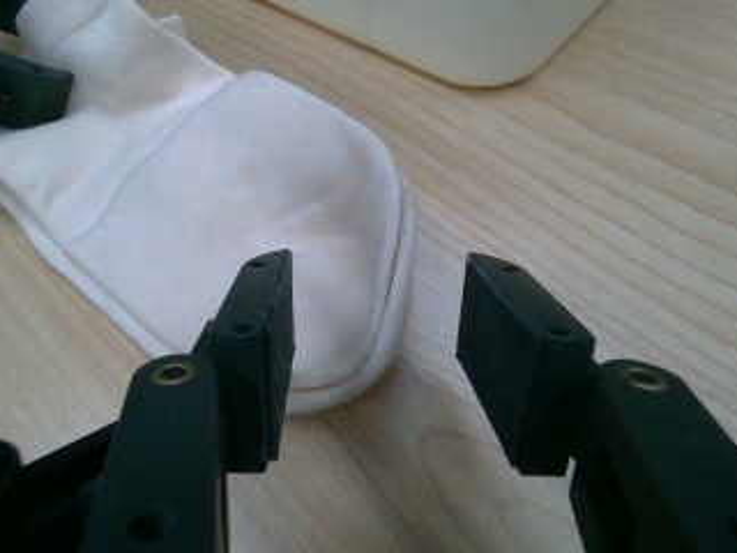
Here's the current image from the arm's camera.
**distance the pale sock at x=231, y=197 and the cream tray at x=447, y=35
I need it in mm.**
about 86 millimeters

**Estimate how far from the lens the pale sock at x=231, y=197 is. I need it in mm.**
about 130 millimeters

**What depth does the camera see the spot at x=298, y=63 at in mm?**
about 188 millimeters

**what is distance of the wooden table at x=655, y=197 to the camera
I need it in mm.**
about 147 millimeters

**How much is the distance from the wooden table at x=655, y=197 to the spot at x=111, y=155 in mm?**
about 167 millimeters

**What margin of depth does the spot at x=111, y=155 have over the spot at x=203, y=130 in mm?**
about 21 millimeters

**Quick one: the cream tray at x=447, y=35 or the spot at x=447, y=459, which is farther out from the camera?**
the cream tray at x=447, y=35

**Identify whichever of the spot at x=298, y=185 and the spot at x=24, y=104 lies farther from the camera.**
the spot at x=24, y=104

